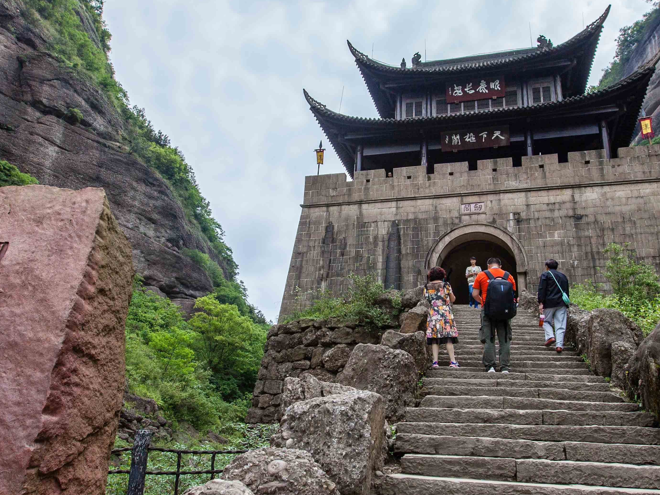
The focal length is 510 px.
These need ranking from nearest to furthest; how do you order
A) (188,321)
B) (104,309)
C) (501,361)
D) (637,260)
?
(104,309) → (501,361) → (637,260) → (188,321)

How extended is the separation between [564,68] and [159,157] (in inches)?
757

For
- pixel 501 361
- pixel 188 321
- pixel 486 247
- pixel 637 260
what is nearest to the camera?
pixel 501 361

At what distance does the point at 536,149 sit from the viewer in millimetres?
14727

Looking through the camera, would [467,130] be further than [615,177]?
Yes

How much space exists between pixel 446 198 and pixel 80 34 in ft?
71.3

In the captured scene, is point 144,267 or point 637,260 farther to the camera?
point 144,267

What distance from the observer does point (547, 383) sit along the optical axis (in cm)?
477

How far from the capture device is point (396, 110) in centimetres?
1757

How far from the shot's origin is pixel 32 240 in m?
3.14

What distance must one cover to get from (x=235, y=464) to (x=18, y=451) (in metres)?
1.18

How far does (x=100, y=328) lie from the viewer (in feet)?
10.2

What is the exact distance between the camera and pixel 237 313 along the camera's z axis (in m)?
17.5

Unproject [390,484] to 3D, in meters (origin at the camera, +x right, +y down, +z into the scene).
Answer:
(0.36, 1.35, 2.84)

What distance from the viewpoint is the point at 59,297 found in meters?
2.93

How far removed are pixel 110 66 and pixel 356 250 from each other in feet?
75.3

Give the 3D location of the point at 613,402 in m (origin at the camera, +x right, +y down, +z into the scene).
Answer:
(2.40, 1.30, 4.09)

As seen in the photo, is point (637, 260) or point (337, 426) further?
point (637, 260)

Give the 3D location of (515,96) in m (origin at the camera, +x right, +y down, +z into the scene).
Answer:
(6.18, -4.94, 16.48)

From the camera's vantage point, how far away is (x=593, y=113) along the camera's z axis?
14021 mm

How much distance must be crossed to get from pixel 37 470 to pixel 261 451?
121cm

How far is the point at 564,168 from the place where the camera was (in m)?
12.5

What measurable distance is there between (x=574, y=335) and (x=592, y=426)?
119 inches
